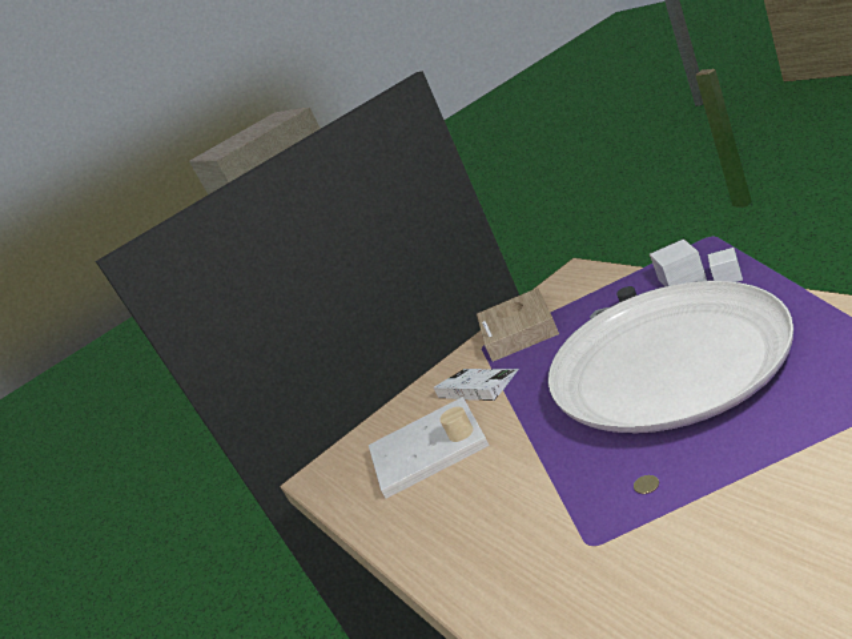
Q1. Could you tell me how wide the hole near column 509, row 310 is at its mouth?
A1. about 1.5 in

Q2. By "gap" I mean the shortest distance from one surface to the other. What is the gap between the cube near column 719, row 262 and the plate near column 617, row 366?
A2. about 1.1 in

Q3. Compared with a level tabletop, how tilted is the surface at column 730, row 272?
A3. about 90 degrees

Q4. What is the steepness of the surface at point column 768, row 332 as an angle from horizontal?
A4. about 20 degrees

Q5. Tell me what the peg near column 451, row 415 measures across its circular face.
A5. about 1.1 in

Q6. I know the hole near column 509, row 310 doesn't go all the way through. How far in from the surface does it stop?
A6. about 0.5 in

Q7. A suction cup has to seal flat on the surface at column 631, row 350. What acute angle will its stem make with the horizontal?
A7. about 90 degrees

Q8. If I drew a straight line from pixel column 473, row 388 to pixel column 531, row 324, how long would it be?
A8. about 4.7 in

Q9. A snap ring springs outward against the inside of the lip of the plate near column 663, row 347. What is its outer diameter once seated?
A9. about 9.7 in

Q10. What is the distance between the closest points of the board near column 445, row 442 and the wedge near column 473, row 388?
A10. about 0.4 in

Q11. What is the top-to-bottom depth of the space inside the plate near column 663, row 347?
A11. about 0.9 in

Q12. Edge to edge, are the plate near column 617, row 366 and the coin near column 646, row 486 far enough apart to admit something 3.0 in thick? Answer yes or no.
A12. no

